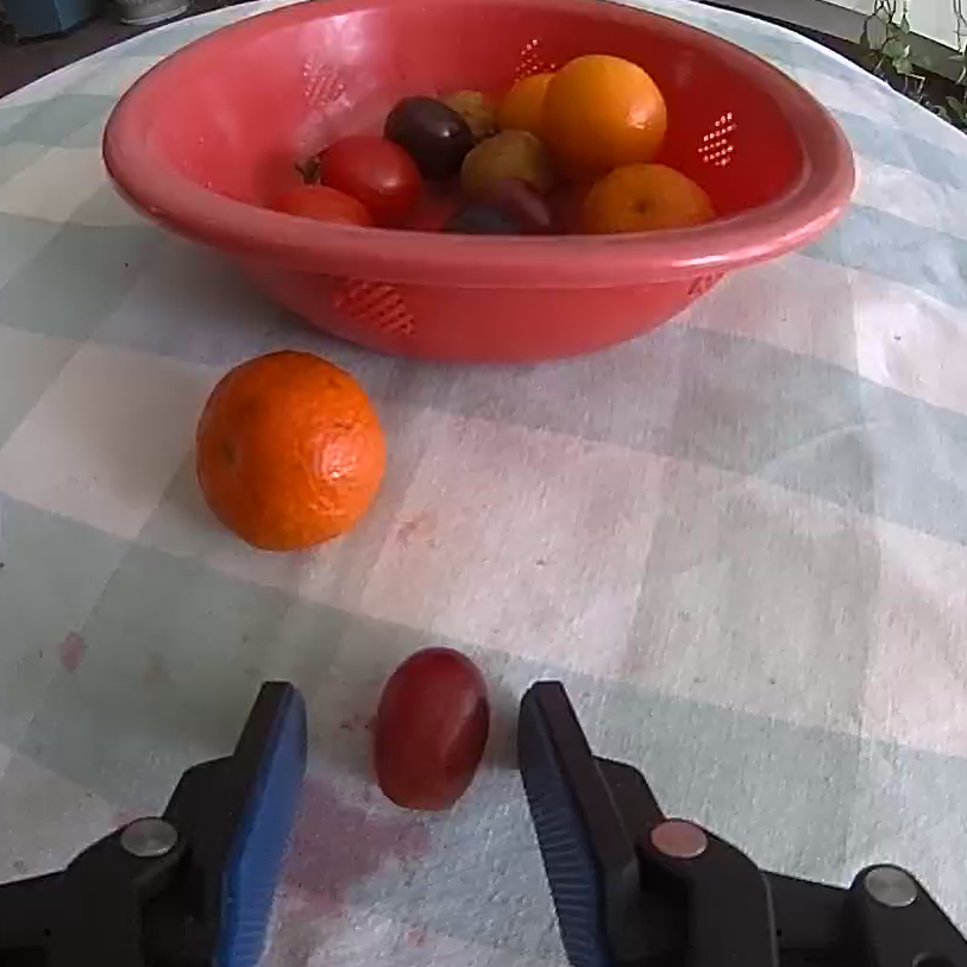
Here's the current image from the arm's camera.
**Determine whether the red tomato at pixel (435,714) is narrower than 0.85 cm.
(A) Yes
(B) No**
B

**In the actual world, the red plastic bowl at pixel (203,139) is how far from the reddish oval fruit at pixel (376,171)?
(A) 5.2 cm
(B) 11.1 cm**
A

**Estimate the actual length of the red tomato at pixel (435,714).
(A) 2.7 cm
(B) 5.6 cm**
A

